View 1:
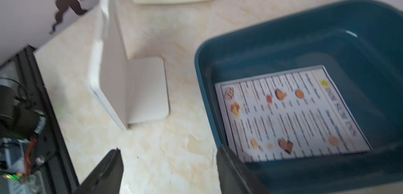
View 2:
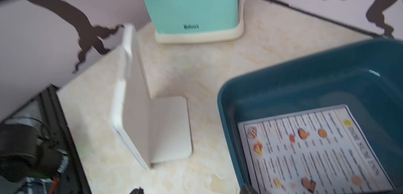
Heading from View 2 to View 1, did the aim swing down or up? Down.
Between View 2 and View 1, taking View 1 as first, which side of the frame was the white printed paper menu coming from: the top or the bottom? The top.
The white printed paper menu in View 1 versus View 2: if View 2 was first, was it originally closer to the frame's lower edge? Yes.
